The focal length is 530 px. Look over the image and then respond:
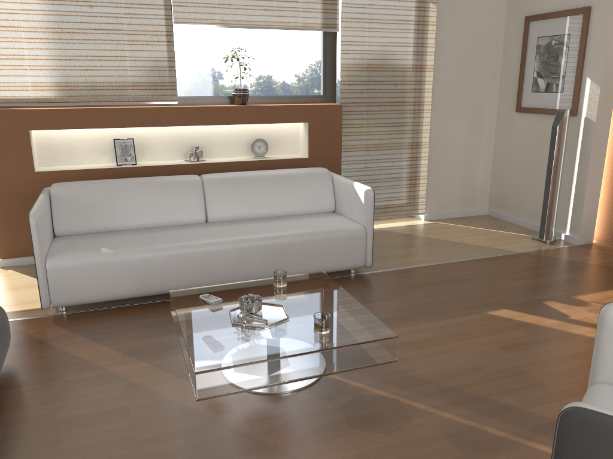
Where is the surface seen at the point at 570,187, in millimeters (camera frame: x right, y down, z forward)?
(2347, -370, 4725)

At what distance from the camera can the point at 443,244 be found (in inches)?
186

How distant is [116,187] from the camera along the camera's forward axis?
3800 millimetres

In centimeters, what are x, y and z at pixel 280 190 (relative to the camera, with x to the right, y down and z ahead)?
(-21, -31, 418)

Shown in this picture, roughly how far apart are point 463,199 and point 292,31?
247cm

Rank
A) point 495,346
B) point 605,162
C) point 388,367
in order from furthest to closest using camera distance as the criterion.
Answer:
point 605,162 > point 495,346 > point 388,367

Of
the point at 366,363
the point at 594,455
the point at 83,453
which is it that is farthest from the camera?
the point at 366,363

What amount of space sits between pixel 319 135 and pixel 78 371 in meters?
2.95

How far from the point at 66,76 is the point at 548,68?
4.12 m

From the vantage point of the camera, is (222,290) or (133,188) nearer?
(222,290)

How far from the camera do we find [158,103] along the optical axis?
14.2ft

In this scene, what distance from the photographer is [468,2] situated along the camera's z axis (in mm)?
5097

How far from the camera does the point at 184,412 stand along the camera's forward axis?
2.31 metres

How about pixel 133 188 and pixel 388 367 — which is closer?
pixel 388 367

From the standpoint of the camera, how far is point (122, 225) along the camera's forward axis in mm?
3783

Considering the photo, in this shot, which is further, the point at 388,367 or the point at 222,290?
the point at 222,290

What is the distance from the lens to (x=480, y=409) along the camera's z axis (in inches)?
91.8

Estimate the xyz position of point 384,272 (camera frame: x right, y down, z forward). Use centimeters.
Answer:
(59, 33, 401)

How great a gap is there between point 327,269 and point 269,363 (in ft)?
5.54

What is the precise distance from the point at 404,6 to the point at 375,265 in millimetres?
2455

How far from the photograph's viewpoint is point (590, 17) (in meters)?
4.37

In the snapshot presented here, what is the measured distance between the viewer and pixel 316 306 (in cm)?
267

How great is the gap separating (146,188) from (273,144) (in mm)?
1462
